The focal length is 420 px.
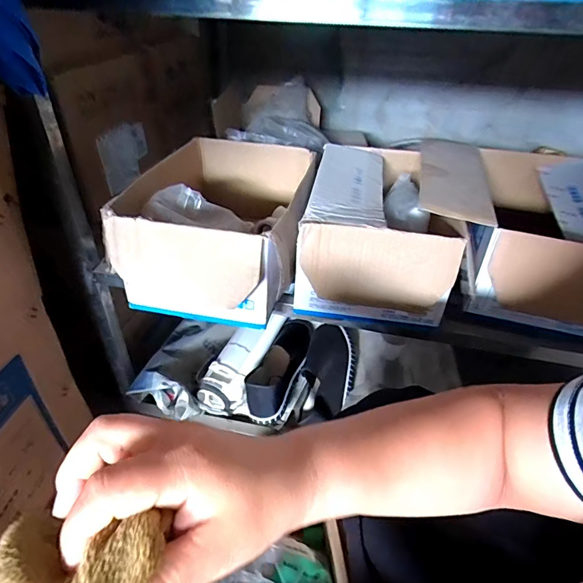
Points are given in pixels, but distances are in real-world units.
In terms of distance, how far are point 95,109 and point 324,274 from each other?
1.497 feet

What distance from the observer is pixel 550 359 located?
1.983ft

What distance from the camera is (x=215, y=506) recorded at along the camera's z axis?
0.197 m

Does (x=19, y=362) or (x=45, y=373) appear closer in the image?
(x=19, y=362)

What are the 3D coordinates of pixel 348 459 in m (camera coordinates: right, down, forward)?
(0.034, 0.101, 0.251)

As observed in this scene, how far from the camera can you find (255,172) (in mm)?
752

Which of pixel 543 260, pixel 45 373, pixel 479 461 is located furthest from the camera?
pixel 45 373

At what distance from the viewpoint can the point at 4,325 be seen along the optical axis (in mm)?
526

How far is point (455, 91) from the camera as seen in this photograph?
1.100 metres

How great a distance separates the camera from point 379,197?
2.042ft

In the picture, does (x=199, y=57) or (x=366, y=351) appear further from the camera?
(x=199, y=57)

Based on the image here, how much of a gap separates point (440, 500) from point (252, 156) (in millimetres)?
601

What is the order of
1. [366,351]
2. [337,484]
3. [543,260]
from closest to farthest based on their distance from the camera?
[337,484], [543,260], [366,351]

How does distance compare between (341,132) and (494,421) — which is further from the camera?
(341,132)

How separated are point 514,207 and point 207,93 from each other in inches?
30.82

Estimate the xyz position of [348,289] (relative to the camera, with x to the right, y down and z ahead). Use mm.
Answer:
(74, -3, 544)

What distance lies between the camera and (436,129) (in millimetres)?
1215

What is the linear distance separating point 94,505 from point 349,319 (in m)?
0.449

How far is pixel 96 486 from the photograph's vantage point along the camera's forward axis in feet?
0.598

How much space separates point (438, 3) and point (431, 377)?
0.599m

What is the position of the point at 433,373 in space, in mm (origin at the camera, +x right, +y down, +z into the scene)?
(269, 156, 793)

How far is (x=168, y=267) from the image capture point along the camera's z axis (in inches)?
20.09

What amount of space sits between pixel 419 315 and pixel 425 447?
0.319 m
